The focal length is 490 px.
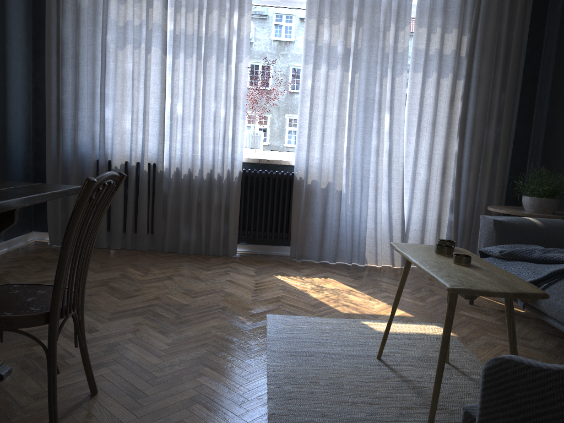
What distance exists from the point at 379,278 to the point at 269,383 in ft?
6.46

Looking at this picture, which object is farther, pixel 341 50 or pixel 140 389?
pixel 341 50

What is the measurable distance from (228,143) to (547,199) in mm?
2400

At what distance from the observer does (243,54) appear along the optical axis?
3.91m

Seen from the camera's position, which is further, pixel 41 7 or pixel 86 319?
pixel 41 7

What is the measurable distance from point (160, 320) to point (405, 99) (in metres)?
2.68

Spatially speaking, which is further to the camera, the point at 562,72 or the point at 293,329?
the point at 562,72

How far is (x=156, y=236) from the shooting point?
4.11 metres

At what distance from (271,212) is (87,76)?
1.86 meters

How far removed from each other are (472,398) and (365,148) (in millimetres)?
2457

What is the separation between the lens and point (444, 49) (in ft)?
12.9

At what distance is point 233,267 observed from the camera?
376 centimetres

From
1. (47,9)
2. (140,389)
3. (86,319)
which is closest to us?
(140,389)

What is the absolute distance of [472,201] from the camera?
4118mm

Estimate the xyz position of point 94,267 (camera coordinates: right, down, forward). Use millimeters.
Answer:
(-1339, 347, 3486)

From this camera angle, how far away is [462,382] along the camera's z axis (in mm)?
2052

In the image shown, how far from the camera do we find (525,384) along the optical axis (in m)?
0.85

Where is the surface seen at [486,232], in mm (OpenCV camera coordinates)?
(1284, 81, 3074)

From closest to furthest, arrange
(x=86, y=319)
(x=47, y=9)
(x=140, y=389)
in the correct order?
(x=140, y=389) < (x=86, y=319) < (x=47, y=9)

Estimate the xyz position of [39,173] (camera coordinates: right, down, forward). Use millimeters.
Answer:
(-2069, -389, 4175)

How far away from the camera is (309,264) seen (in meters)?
4.04

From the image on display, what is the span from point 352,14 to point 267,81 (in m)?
0.85

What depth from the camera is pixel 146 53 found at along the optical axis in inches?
153
